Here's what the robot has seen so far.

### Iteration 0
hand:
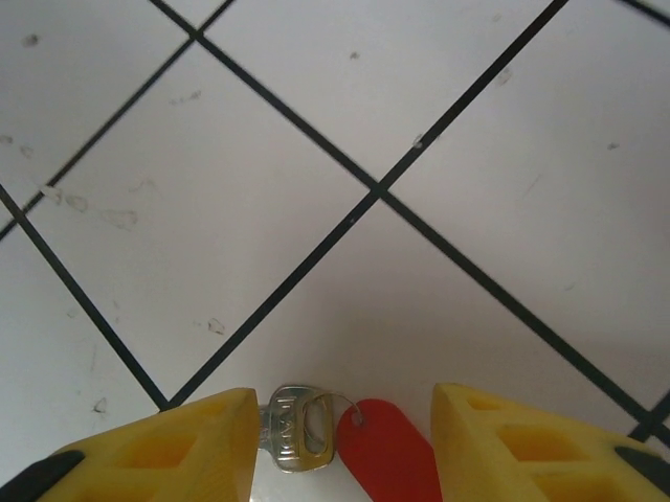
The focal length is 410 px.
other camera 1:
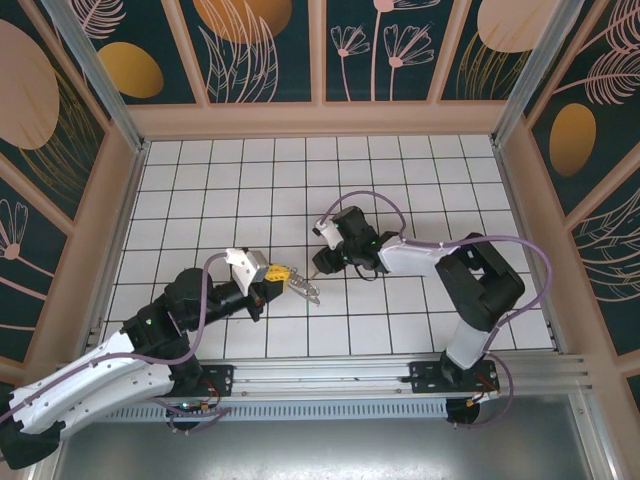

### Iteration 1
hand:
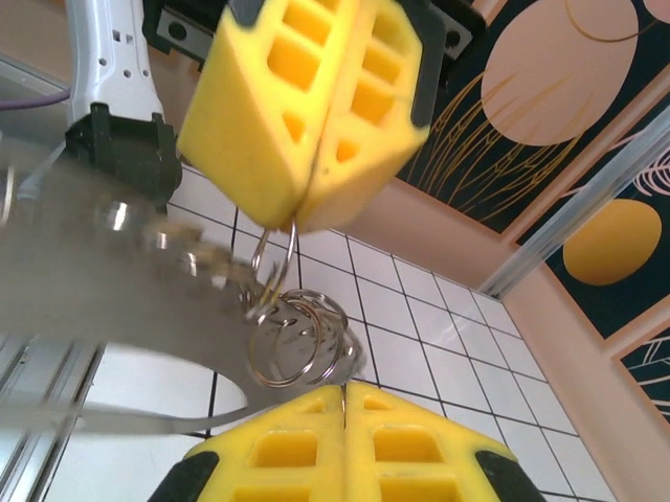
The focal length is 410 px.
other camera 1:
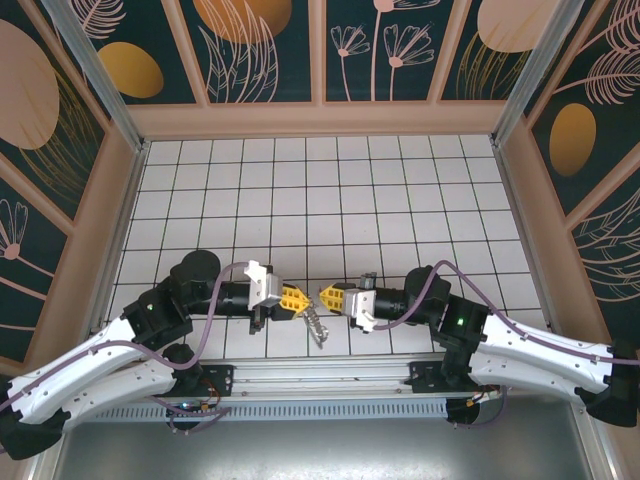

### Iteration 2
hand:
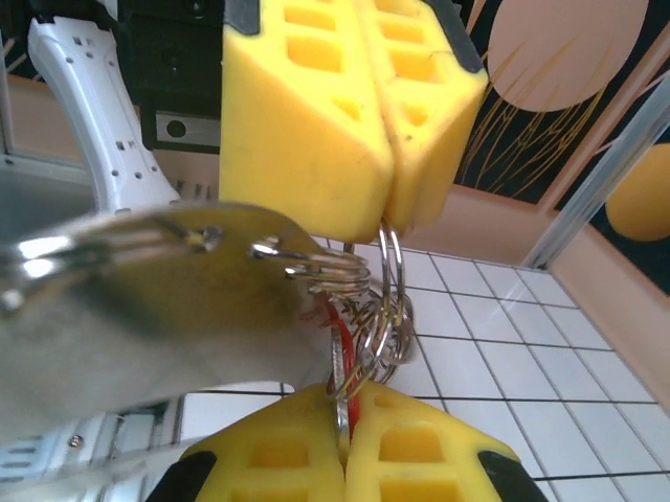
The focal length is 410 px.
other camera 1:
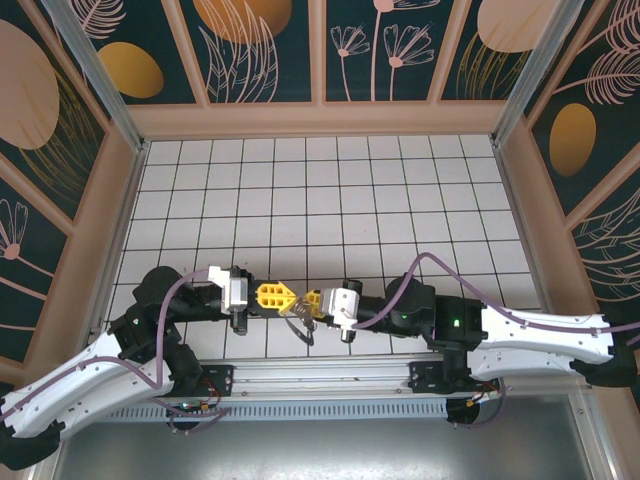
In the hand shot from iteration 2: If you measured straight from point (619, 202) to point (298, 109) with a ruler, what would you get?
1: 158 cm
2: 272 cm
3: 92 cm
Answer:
3: 92 cm
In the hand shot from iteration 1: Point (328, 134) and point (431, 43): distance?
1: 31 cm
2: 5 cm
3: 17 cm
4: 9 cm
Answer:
2: 5 cm
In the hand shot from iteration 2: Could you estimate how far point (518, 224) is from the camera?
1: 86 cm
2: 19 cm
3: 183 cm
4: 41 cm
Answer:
1: 86 cm
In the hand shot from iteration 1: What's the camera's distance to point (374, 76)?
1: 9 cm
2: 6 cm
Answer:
1: 9 cm
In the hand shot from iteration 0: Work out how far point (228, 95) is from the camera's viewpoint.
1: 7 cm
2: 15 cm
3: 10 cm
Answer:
2: 15 cm
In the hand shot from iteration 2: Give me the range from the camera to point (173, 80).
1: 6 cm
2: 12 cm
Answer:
2: 12 cm
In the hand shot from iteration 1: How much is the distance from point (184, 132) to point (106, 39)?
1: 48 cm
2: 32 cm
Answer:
2: 32 cm
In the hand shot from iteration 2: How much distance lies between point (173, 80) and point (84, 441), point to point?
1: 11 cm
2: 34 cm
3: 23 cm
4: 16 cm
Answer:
2: 34 cm
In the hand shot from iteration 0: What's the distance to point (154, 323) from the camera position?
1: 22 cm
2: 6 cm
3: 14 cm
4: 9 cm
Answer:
3: 14 cm
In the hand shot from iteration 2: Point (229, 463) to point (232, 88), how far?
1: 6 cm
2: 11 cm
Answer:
1: 6 cm
